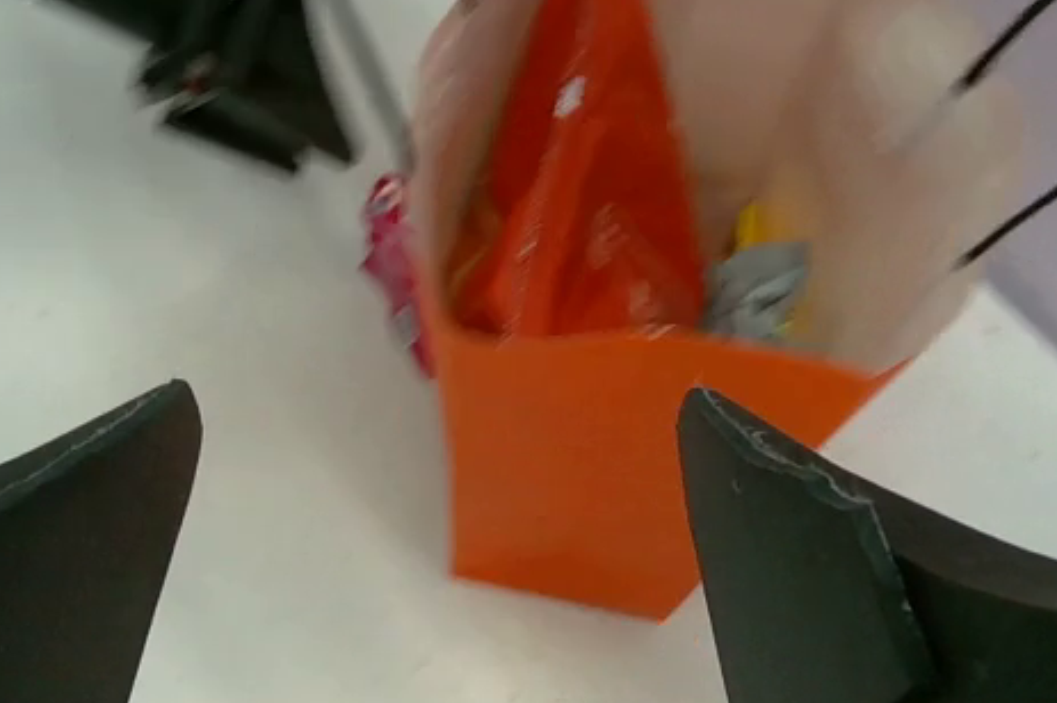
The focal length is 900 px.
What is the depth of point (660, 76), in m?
0.342
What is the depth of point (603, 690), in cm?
44.1
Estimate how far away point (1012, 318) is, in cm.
55.8
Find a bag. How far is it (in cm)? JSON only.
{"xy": [807, 46], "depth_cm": 35.6}
